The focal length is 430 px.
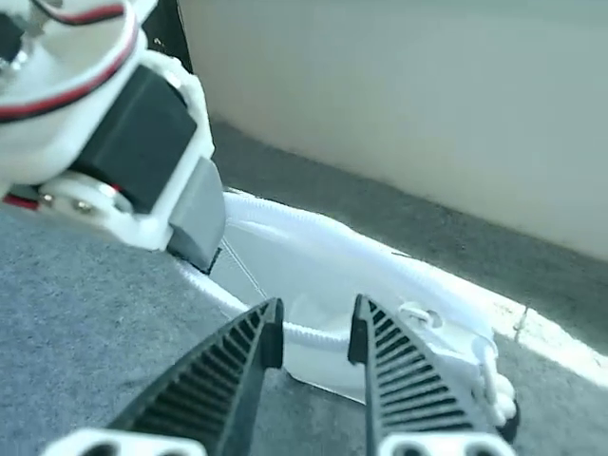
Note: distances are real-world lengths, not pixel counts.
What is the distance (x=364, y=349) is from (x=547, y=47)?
0.350m

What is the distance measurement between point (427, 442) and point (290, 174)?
523 millimetres

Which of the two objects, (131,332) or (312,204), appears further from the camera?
(312,204)

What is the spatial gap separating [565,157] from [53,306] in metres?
0.495

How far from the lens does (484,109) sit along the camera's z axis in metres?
0.417

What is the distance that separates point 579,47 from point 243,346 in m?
0.367

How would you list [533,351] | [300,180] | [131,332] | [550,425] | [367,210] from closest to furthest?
[550,425] < [533,351] < [131,332] < [367,210] < [300,180]

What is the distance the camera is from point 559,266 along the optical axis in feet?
1.349

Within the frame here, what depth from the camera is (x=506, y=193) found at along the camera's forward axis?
0.446 meters

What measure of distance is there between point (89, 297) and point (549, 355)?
0.408 meters

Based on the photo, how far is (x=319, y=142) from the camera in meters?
0.585

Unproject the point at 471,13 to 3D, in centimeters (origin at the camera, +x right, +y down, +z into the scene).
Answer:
(13.7, -18.9, 37.8)

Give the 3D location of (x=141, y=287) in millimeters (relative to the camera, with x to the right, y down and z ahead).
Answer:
(-171, 58, 421)

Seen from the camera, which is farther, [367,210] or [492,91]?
[367,210]

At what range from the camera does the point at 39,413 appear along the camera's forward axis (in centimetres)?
31.9

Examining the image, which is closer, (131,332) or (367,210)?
(131,332)

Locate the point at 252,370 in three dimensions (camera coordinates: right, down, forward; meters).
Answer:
(-0.015, 0.034, 0.103)

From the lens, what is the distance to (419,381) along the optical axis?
0.092 m

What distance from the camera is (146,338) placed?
36.9 centimetres

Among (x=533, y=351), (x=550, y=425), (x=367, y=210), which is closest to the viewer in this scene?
(x=550, y=425)

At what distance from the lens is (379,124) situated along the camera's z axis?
19.94 inches

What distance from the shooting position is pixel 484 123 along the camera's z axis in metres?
0.424

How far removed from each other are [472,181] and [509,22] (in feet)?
0.527
